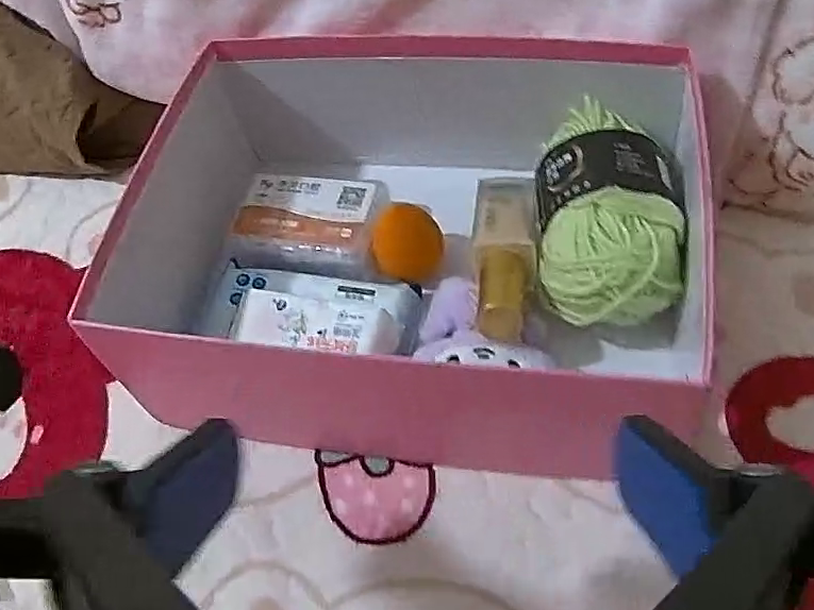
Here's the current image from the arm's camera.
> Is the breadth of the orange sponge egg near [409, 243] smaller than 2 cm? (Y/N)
N.
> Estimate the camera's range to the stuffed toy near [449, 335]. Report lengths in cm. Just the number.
40.0
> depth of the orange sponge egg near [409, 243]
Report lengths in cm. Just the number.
43.6
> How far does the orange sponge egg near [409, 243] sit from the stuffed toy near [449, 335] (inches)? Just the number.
2.5
